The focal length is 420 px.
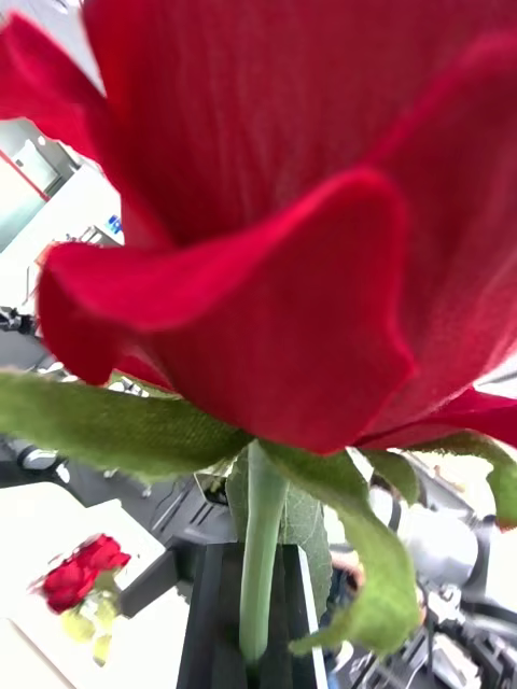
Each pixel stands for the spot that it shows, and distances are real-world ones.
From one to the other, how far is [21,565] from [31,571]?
0.118 feet

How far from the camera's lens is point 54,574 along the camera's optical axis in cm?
63.2

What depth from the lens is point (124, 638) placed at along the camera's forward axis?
678mm

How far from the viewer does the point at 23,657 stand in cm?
53.5

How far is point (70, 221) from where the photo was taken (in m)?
4.907

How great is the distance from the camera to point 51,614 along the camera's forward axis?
600 mm

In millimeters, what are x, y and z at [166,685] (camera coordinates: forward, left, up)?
(644, 138, -527)

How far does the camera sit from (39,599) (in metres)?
0.615

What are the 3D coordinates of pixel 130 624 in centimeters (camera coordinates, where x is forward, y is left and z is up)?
(72.1, 21.6, -48.4)

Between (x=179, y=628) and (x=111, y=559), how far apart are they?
7.20 inches

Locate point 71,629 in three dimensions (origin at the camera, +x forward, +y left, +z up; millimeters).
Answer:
(593, 262, -405)

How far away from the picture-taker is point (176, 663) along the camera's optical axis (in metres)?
0.708

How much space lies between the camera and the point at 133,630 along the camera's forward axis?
27.96 inches

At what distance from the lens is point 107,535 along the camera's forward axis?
2.615 ft
